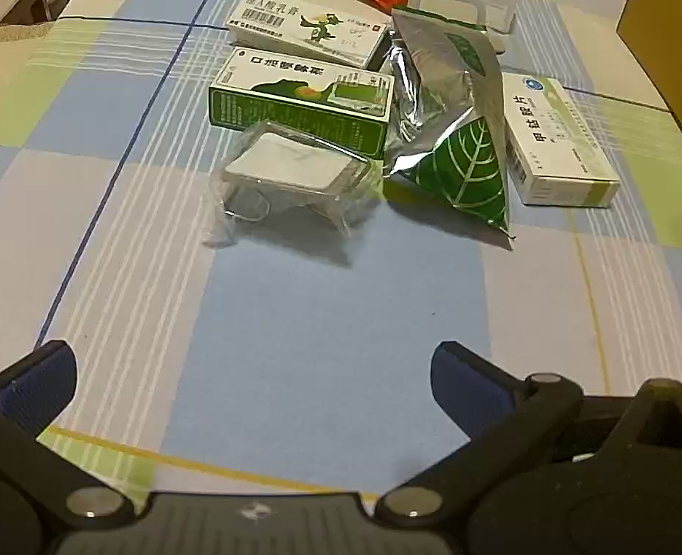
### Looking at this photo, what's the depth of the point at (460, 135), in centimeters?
I'd estimate 30.3 cm.

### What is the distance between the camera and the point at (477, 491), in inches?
The camera is 2.7 in from the point at (477, 491).

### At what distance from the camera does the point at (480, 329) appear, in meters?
Close to 0.279 m.

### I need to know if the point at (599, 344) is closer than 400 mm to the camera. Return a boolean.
True

